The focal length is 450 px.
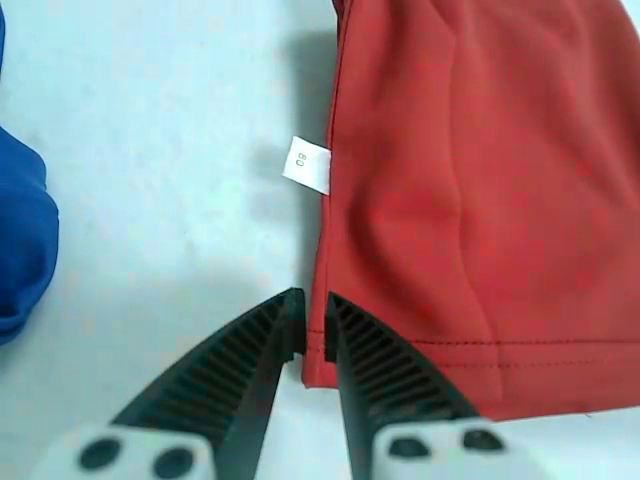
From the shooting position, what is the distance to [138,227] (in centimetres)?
15.5

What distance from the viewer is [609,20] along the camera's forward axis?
185 millimetres

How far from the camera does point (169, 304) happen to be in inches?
5.88

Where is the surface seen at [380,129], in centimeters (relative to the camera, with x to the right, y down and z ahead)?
(1.7, -3.7, 14.9)

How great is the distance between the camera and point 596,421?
0.526ft

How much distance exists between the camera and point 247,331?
11.1 centimetres

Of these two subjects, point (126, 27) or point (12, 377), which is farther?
point (126, 27)

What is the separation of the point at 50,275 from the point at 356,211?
9.8 cm

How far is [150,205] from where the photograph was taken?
0.157m

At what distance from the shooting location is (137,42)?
17.2 cm

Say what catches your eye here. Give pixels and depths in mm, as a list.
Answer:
- small white label (306,165): 149 mm
- red shirt (481,199): 161 mm

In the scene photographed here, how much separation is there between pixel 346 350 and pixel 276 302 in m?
0.029

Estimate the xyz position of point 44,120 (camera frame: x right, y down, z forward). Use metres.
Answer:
(-0.100, -0.042, 0.159)

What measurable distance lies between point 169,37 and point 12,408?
139mm

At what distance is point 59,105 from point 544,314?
0.614 ft

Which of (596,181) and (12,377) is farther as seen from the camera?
(596,181)

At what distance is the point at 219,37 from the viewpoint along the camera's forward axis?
178 millimetres
